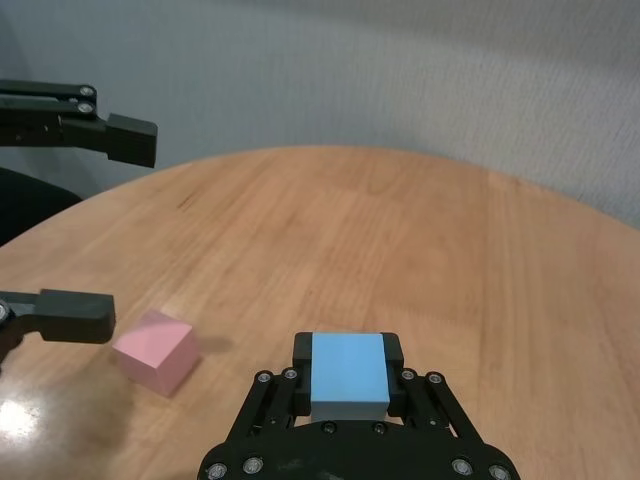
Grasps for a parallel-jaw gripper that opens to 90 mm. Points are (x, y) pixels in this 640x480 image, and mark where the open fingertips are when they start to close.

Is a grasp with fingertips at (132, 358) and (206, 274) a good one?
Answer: No

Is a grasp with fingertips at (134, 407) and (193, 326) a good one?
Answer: Yes

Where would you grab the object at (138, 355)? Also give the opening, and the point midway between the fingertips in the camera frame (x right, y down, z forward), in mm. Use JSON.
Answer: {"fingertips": [[127, 327], [207, 395]], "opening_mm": 74, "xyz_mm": [-91, 68, 230]}

